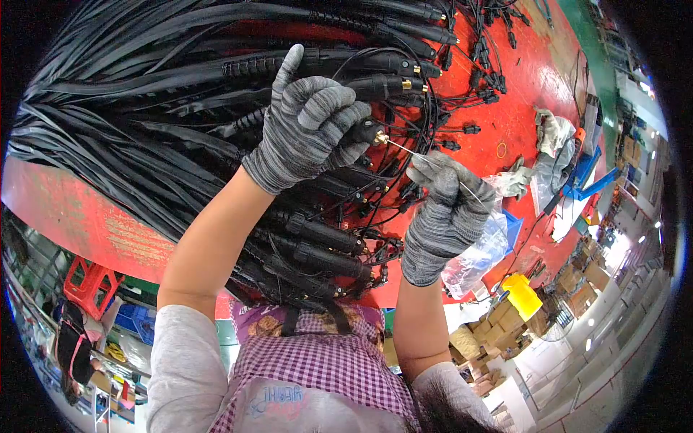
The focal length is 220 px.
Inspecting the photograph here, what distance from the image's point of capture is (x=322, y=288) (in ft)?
1.073

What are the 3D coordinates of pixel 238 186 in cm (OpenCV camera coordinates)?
(-10.8, -3.6, 21.7)

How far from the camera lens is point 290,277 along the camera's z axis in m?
0.306

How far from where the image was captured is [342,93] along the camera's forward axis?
0.511ft

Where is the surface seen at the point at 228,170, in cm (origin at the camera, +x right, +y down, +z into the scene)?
(-14.5, -6.4, 25.7)

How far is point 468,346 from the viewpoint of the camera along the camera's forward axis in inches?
89.90

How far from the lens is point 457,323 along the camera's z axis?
1.230 metres

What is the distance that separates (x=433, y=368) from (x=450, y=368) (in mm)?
27

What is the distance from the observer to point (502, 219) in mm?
375

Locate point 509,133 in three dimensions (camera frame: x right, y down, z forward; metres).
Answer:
(0.395, -0.202, 0.376)

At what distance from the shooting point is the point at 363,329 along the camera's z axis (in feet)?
1.397

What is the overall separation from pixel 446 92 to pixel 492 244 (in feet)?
1.083

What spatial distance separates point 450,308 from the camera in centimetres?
121.2

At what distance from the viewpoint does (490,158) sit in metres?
0.400
